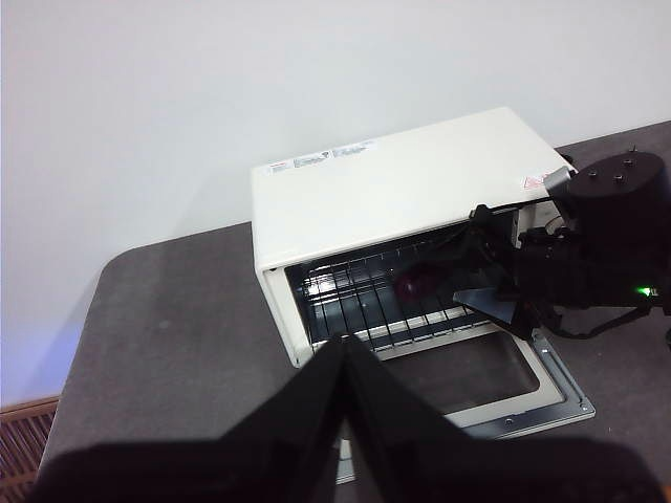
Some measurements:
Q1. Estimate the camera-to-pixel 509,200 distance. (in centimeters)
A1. 49

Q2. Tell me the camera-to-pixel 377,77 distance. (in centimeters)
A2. 79

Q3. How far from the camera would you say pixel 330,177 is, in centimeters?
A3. 59

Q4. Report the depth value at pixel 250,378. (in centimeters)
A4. 64

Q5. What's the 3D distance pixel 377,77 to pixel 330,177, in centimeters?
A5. 29

